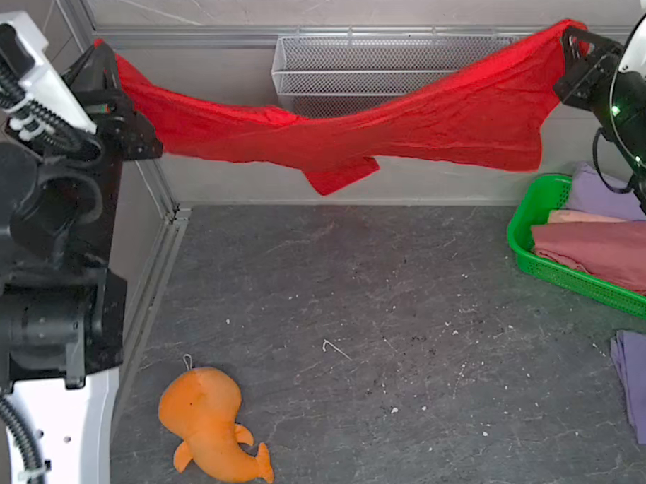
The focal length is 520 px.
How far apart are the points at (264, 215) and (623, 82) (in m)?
0.877
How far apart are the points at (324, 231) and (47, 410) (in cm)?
83.9
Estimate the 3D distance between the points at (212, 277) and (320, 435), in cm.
43.4
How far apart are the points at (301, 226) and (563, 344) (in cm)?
62.3
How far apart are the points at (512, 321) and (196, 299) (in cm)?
65.3
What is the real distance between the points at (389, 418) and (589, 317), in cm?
45.5
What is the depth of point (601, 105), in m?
0.531
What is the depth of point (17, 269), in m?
0.356
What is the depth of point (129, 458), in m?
0.864
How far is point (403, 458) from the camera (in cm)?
85.9
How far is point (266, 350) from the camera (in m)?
0.988
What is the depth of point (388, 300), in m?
1.064
